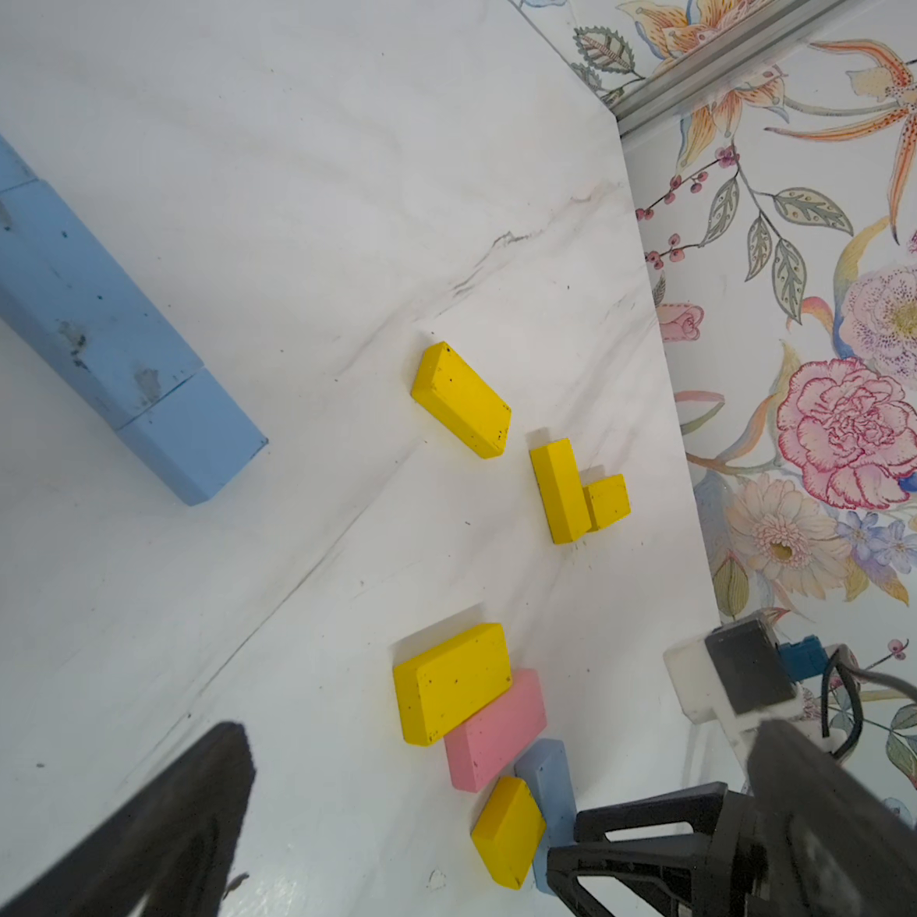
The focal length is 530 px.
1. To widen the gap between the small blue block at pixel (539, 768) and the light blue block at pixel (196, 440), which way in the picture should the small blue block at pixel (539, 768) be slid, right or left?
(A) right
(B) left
(A)
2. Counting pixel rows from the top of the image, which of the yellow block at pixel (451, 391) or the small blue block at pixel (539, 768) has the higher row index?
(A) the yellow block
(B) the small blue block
(B)
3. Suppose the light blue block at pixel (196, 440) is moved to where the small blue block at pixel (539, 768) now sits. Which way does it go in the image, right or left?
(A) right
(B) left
(A)
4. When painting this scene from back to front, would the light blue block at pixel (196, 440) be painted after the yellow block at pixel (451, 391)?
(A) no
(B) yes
(B)
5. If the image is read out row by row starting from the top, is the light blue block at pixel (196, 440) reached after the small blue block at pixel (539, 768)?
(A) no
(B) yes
(A)
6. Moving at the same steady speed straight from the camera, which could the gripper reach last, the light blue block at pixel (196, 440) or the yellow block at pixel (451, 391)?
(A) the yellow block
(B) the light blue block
(A)
